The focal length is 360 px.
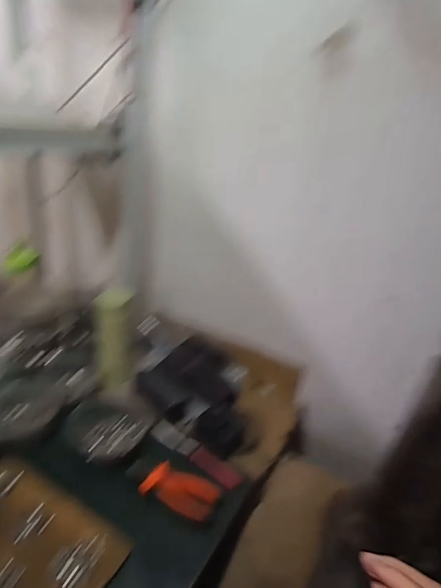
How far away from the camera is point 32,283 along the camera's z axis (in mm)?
970

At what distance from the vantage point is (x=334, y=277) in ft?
2.166

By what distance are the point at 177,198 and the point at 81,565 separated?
0.642m

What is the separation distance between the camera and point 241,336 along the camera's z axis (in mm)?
778

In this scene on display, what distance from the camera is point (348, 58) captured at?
58.1cm

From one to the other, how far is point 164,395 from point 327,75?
0.611 meters

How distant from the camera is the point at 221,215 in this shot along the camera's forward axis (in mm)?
747

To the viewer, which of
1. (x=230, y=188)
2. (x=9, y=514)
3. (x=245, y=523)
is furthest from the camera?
(x=230, y=188)

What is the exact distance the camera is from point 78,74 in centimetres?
85.1

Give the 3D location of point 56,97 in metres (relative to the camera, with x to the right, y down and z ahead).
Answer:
(-0.384, -0.453, 0.857)

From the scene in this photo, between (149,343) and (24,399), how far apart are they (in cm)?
32.4

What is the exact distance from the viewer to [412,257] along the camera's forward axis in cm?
59.5

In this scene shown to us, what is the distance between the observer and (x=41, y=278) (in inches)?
39.01

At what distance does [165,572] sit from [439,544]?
0.322m

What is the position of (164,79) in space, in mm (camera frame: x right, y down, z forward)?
(-105, -385, 686)

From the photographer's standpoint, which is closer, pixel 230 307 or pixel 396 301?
pixel 396 301

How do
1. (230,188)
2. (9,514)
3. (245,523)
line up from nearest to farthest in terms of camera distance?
(9,514)
(245,523)
(230,188)

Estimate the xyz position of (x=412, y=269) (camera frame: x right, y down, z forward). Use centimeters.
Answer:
(29.4, -3.4, 59.7)

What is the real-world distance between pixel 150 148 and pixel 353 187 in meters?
0.383

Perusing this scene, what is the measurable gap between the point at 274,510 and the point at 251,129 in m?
0.647

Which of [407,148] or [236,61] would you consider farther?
[236,61]

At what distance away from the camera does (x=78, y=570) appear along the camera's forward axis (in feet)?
1.385

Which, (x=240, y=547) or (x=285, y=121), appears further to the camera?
(x=285, y=121)
